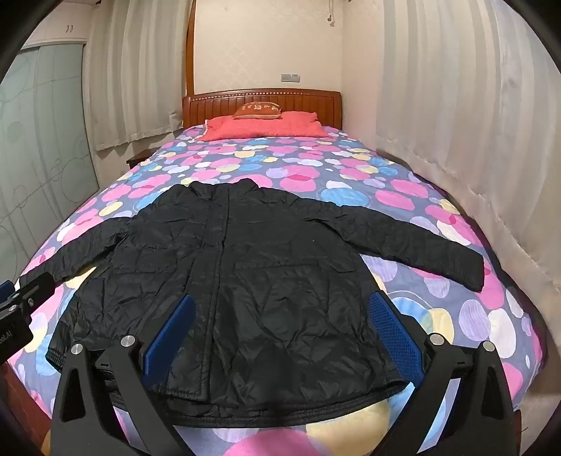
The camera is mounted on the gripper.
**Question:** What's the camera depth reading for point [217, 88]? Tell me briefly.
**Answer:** About 1.57 meters from the camera.

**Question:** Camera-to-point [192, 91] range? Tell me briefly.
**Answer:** 1.55 meters or so.

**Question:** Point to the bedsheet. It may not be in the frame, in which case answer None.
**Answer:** [351, 182]

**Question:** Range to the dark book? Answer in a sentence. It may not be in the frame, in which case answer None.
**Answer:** None

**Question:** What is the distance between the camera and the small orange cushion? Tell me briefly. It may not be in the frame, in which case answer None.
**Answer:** Approximately 1.39 meters.

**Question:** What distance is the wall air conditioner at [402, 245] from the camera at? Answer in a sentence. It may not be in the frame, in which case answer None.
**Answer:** None

